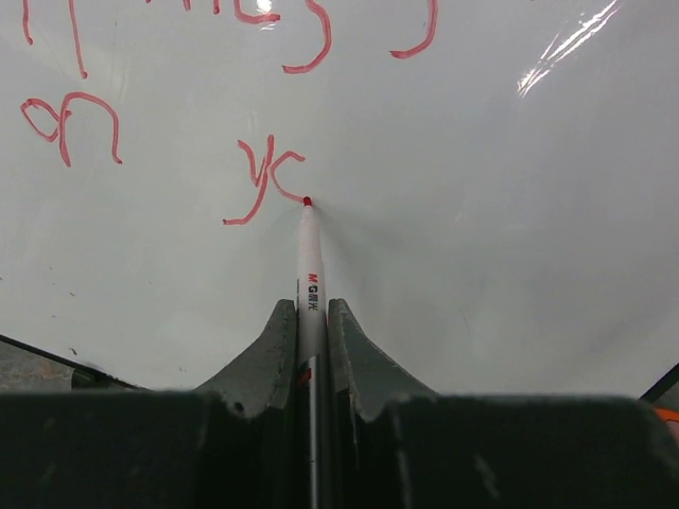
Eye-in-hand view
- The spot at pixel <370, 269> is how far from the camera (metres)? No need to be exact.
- I'd say 0.20 m.
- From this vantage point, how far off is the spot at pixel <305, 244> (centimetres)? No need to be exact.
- I'd estimate 17 cm.
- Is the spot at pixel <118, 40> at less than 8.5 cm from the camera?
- no
